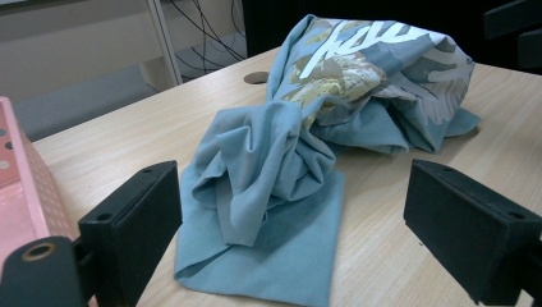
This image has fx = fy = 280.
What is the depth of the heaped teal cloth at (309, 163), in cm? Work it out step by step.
Physical size ≈ 24.3 cm
Endpoints: (204, 291), (421, 29)
Apparent size = √((421 − 204)² + (291 − 29)²) = 340 px
Depth = focal length × physical size ÷ apparent size = 280 × 24.3 ÷ 340 = 20.0 cm
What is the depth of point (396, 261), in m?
0.191
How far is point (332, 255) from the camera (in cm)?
18.6
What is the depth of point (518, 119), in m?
0.310
